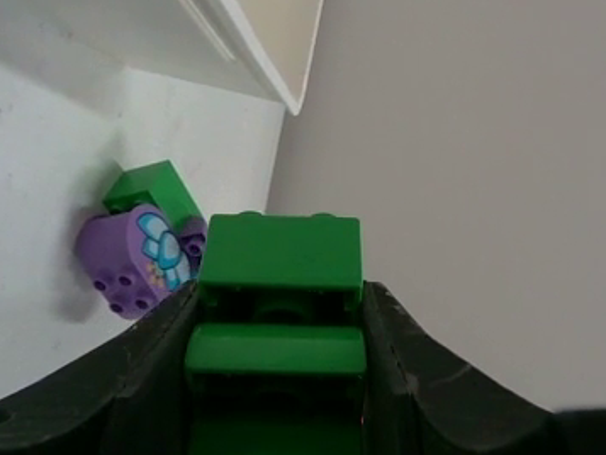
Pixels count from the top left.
The point at (206, 311) lies at roughly 0.13 meters from the camera.
The point at (116, 14) lies at roughly 0.24 meters from the camera.
The point at (352, 274) lies at roughly 0.13 meters from the camera.
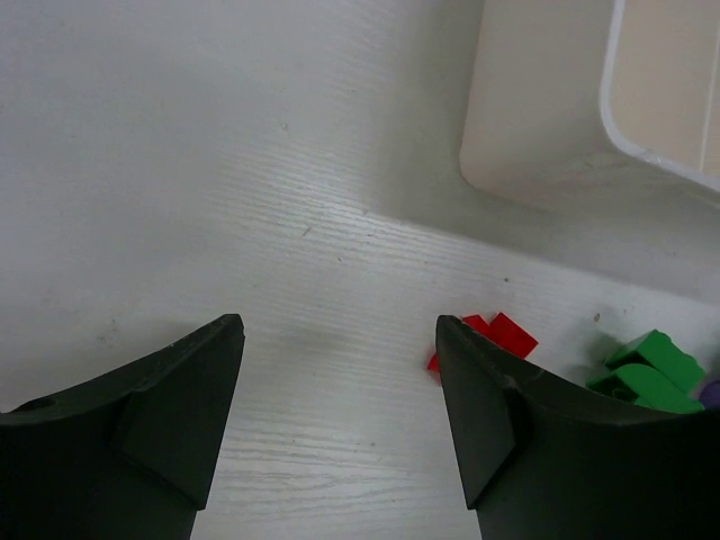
The point at (291, 191) lies at roughly 0.19 meters from the camera.
The point at (465, 424) lies at roughly 0.12 meters from the camera.
The point at (687, 155) lies at roughly 0.19 meters from the camera.
